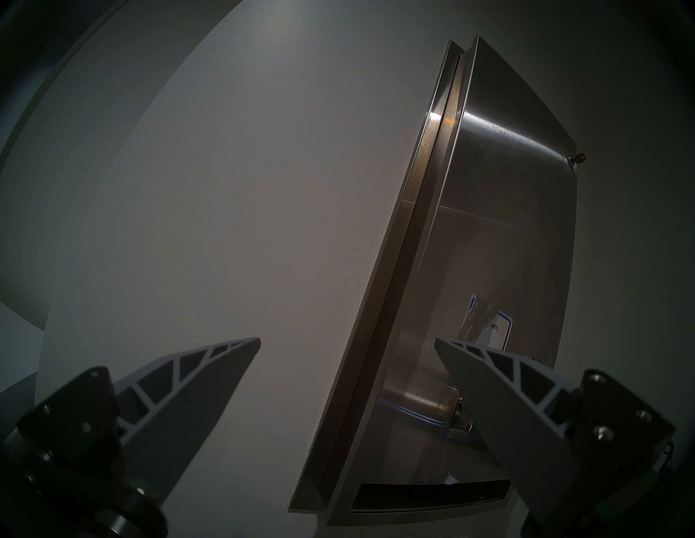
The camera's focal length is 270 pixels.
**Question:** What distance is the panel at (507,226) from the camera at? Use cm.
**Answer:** ~32.0 centimetres.

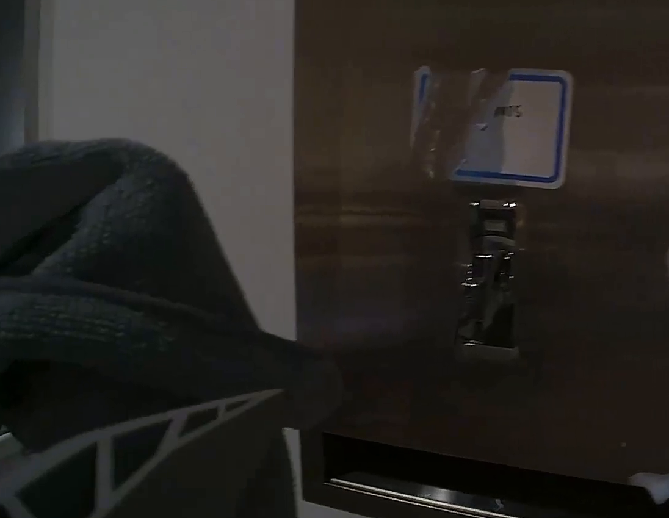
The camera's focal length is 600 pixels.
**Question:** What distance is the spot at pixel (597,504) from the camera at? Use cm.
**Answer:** ~29.6 centimetres.

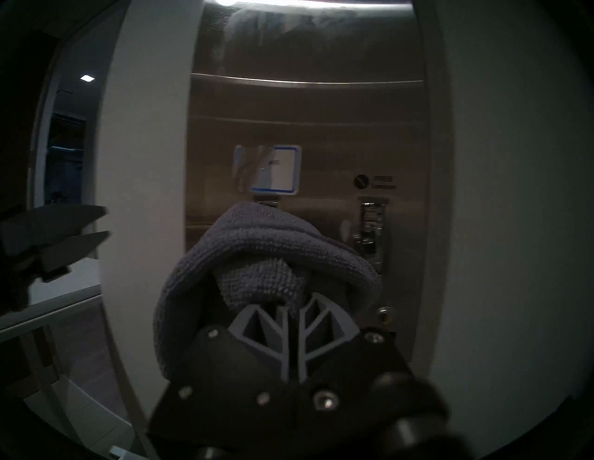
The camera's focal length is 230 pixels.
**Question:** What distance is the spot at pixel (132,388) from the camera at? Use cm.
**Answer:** ~45.6 centimetres.

